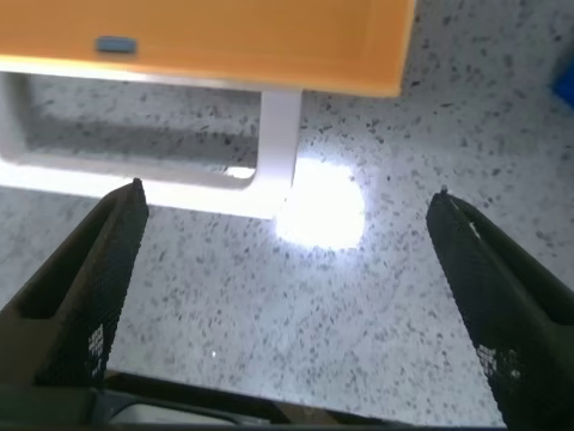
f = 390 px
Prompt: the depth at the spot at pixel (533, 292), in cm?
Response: 8.6 centimeters

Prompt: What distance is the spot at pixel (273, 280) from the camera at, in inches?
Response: 8.5 inches

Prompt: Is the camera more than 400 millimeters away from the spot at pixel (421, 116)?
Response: no

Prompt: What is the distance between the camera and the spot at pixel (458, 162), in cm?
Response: 18.1 centimeters

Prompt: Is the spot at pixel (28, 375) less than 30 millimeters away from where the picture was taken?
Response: no

